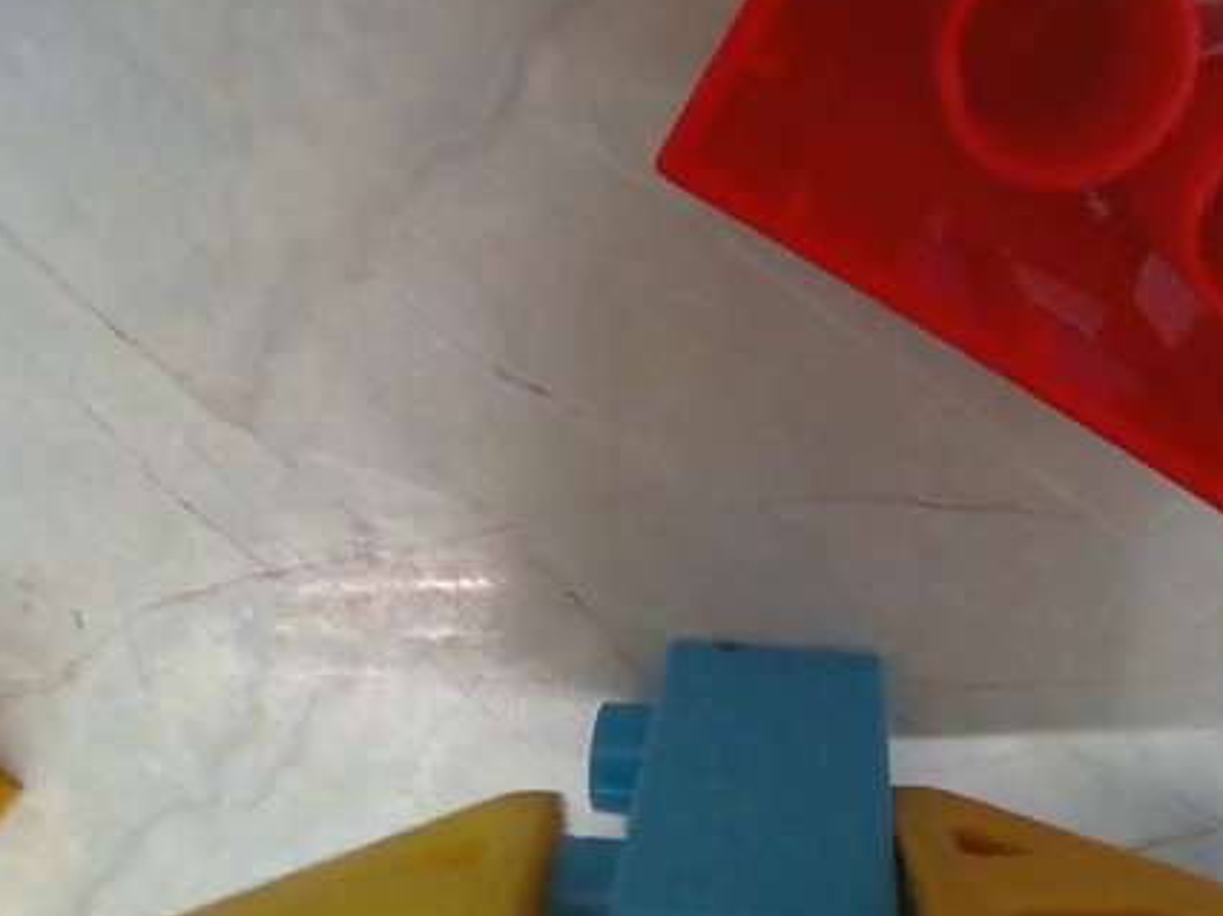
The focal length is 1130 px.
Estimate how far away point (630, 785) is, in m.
0.094
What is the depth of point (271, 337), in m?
0.093
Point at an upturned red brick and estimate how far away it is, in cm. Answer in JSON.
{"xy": [1172, 107], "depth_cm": 5.8}
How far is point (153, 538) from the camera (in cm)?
10.3
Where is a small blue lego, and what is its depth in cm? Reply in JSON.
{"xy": [756, 882], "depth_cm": 7.7}
